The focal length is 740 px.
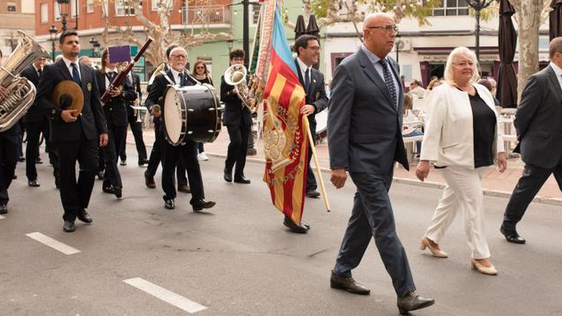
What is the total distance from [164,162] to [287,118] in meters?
2.34

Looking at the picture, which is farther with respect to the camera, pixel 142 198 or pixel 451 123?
pixel 142 198

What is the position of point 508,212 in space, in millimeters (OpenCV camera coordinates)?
(2200, 528, 7046)

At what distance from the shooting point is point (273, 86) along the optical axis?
750cm

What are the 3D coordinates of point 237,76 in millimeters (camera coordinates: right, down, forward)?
(-643, -1198, 10909)

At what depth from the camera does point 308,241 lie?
7.18 meters

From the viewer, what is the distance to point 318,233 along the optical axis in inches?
297

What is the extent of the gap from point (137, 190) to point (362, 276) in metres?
5.49

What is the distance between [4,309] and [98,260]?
137 cm

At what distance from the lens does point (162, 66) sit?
9.36 metres

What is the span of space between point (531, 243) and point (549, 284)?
1.43m

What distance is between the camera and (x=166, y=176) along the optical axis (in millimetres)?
9171

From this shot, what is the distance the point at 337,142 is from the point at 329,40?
35800 mm

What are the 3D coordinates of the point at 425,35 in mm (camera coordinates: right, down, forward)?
(7496, -6389, 37800)

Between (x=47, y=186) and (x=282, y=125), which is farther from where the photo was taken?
(x=47, y=186)

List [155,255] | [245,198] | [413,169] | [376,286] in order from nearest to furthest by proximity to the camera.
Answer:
[376,286]
[155,255]
[245,198]
[413,169]

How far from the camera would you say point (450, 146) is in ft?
19.3

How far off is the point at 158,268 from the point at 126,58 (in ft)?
21.5

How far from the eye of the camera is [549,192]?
9.64 meters

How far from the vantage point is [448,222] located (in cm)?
640

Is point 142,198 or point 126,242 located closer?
point 126,242

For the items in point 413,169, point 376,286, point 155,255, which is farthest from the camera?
point 413,169

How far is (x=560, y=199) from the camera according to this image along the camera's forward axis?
916 cm
